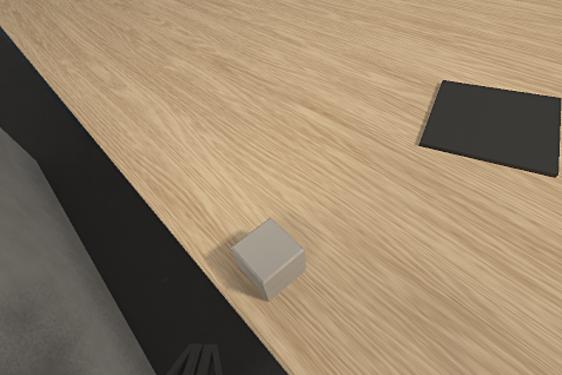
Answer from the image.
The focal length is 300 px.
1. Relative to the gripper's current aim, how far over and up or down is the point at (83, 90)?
left by 21.7 cm, up by 10.2 cm
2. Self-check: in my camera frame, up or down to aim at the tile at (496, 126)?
up
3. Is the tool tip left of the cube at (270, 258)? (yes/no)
yes
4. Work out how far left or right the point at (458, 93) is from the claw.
right by 19.8 cm
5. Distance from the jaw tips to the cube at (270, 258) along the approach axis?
roughly 7.2 cm
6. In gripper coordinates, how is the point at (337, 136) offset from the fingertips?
right by 8.4 cm, up by 5.6 cm, forward by 19.7 cm
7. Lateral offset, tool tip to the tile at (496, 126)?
right by 21.1 cm
